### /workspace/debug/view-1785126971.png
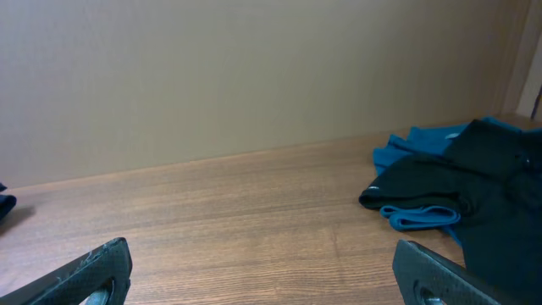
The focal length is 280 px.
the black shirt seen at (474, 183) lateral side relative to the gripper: right
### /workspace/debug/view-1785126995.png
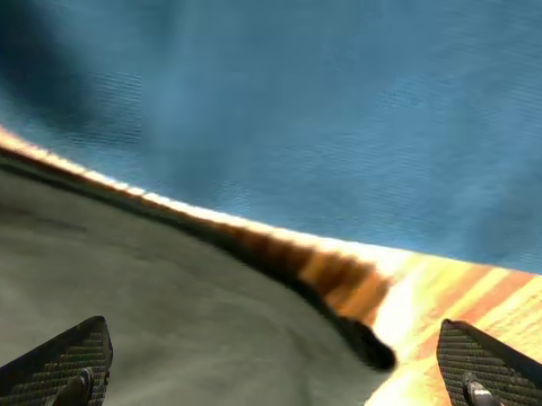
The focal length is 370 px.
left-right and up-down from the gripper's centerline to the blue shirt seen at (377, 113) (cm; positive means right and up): [2.3, 5.4]
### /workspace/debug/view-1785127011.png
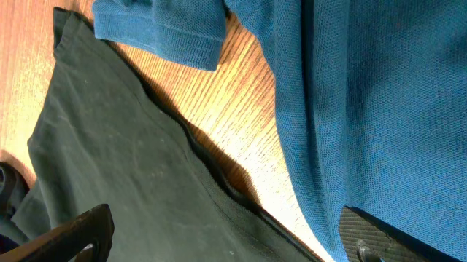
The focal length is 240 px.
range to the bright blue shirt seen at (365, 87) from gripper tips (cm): 9.2
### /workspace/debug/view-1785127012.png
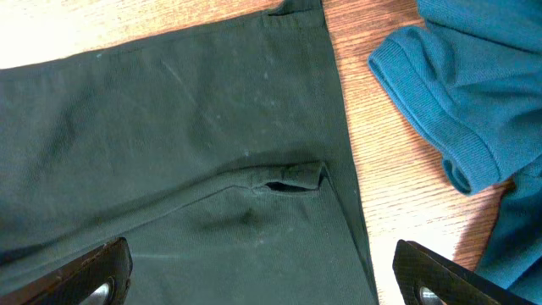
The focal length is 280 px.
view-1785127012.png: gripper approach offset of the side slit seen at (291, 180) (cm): 9.1
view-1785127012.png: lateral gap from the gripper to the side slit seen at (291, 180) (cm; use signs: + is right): 1.5
